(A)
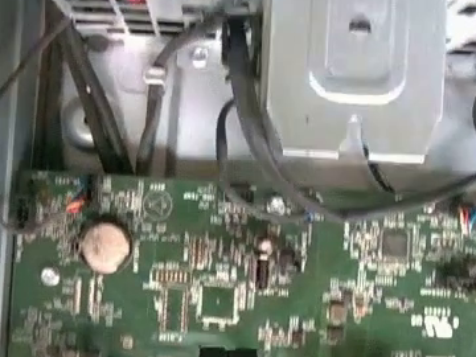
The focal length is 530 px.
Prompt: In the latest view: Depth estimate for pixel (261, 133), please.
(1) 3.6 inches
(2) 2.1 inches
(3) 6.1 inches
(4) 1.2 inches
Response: 3

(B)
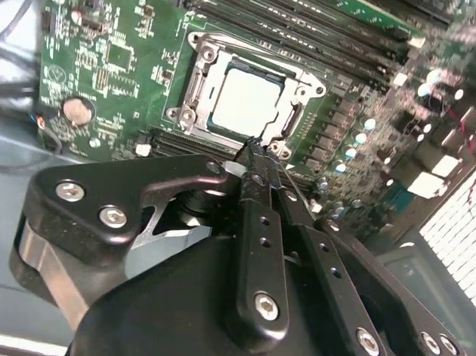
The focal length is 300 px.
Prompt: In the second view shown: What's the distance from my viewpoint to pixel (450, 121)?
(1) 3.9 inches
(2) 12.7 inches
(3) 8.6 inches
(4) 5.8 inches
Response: 3

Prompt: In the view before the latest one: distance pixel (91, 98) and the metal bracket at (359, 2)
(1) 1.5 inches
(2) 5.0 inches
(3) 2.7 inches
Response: 2

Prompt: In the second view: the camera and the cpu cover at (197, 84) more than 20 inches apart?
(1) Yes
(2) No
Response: 2

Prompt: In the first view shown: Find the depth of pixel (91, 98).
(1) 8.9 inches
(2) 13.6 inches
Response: 1

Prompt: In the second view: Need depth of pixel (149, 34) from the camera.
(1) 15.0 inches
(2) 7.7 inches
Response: 2

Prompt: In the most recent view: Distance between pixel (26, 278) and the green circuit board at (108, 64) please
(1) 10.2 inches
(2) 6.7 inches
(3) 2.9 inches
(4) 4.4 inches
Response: 2

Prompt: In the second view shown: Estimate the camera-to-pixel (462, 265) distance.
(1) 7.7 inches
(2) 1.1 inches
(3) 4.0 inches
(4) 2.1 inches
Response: 1

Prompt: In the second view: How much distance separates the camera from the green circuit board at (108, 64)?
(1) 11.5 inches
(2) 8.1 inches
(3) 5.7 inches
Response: 2

